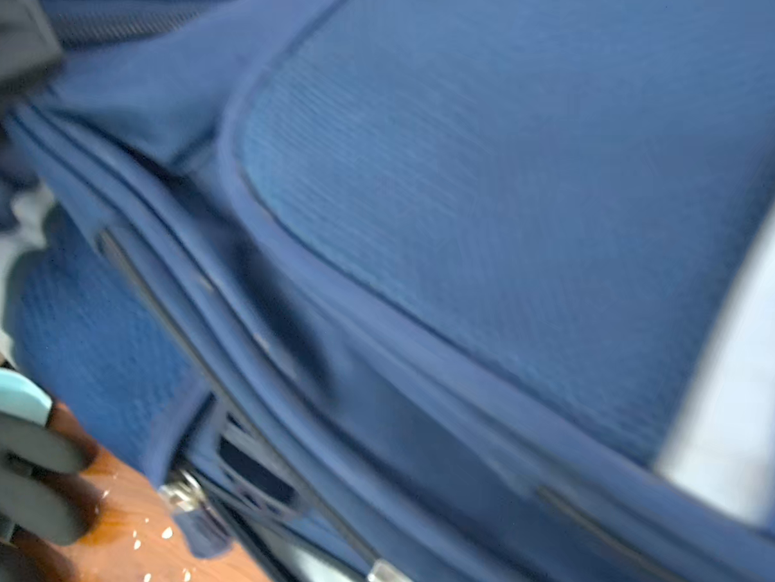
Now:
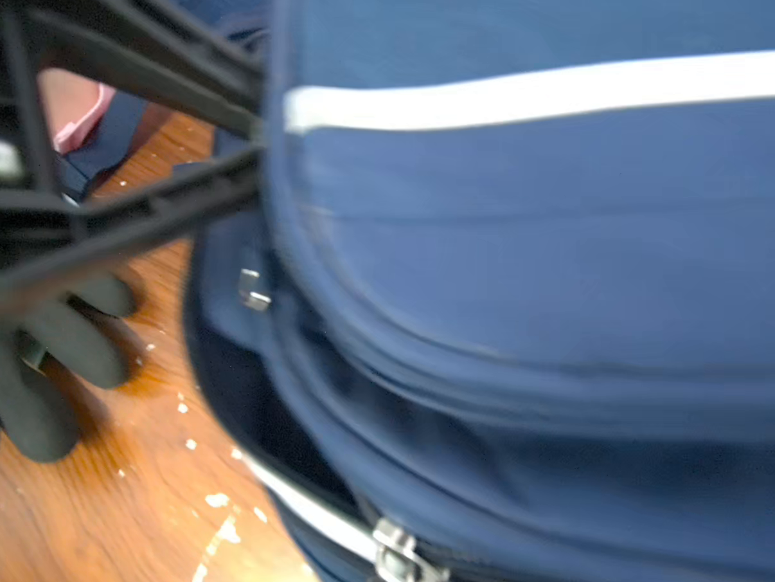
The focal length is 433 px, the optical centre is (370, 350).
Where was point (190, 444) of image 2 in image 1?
[147, 578]
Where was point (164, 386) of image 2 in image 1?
[121, 528]
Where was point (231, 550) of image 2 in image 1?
out of view
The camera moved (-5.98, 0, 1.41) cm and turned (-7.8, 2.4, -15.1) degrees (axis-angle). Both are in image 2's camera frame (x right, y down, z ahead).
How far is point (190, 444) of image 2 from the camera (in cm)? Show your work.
In image 1: (147, 578)
Lens distortion: small, but non-square pixels can throw off triangulation
Estimated depth: about 23.4 cm
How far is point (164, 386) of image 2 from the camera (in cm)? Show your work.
In image 1: (121, 528)
Lens distortion: small, but non-square pixels can throw off triangulation
Estimated depth: about 25.3 cm
